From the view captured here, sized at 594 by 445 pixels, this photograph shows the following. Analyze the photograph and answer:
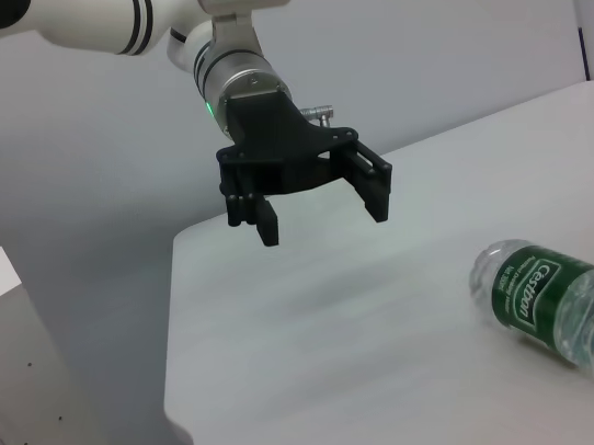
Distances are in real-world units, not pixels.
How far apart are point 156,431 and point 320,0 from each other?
662mm

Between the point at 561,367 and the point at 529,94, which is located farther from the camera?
the point at 529,94

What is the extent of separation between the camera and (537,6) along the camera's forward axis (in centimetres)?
87.3

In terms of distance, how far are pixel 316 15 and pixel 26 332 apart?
3.251 feet

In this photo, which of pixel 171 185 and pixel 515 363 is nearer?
pixel 515 363

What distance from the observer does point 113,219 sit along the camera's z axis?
0.882 m

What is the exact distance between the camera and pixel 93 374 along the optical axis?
3.126ft

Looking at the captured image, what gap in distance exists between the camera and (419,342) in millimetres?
493

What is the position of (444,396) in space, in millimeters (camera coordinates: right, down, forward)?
(95, 112, 434)

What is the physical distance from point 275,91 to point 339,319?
20.4 centimetres

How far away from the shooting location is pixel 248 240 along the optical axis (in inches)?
30.52

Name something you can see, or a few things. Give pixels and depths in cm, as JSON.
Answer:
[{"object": "bottle", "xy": [555, 303], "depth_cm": 40.0}]

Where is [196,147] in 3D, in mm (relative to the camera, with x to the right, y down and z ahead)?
(-132, -99, 870)

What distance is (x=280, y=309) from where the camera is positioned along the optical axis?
60.4 cm

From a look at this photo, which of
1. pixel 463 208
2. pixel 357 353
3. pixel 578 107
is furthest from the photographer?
pixel 578 107

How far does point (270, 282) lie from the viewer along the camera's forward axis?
66.1cm

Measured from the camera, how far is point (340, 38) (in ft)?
2.812

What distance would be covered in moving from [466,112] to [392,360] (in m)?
0.523
